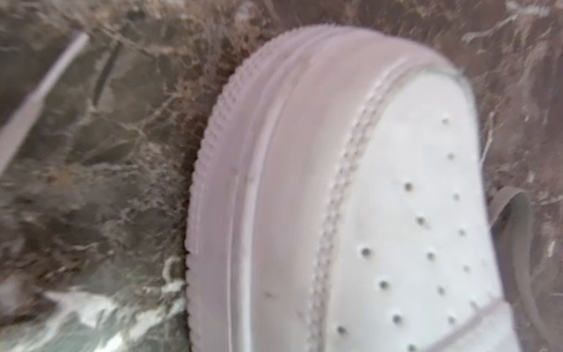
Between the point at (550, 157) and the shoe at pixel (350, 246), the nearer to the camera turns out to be the shoe at pixel (350, 246).
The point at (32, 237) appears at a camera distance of 9.3 cm.
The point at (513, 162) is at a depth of 27.2 cm.
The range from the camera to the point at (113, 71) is 10.3 cm.
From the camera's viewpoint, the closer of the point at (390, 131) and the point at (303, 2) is the point at (390, 131).
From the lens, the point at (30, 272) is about 9.4 cm away.
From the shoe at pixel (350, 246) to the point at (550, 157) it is 25.5 cm.
